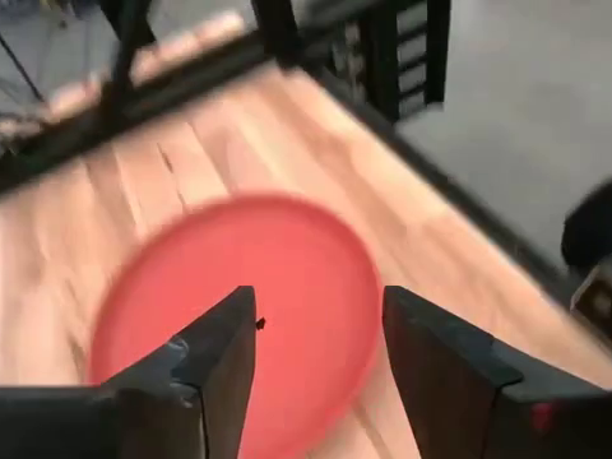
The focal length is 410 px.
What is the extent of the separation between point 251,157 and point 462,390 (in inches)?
14.60

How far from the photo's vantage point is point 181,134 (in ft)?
1.543

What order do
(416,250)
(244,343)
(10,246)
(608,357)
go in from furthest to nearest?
(10,246)
(416,250)
(608,357)
(244,343)

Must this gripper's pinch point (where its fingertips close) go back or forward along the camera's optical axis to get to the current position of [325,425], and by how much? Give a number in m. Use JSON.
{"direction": "forward", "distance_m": 0.128}

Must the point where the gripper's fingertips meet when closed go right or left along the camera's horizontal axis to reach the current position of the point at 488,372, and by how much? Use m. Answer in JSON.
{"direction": "right", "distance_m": 0.023}

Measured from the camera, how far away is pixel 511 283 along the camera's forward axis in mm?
275

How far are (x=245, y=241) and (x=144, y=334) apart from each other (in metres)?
0.107

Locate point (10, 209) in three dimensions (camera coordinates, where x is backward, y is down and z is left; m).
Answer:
(-0.453, -0.023, 0.337)

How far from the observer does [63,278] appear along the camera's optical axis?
0.367 m

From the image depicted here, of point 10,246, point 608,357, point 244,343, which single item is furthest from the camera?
point 10,246

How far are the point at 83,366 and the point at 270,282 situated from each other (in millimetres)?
155

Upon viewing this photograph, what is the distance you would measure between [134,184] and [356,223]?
246 mm

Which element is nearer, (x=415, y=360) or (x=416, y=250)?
(x=415, y=360)

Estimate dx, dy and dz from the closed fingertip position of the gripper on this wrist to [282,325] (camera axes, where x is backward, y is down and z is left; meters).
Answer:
(-0.180, 0.048, 0.022)

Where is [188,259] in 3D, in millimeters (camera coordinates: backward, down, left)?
(-346, 25, 100)

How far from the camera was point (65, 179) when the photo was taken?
46.4 cm

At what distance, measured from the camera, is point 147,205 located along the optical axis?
0.406 meters

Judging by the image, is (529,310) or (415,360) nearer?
(415,360)

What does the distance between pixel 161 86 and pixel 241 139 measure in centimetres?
15.0

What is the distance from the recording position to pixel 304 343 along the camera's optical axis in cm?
27.8

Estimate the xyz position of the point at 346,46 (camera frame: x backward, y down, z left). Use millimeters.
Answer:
(-522, -230, -50)

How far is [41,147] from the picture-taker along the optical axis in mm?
478

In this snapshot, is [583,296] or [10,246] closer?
[583,296]

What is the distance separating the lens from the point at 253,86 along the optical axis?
0.504 metres

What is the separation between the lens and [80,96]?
1.792 ft

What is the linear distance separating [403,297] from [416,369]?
0.017 meters

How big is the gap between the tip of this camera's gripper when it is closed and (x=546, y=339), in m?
0.199
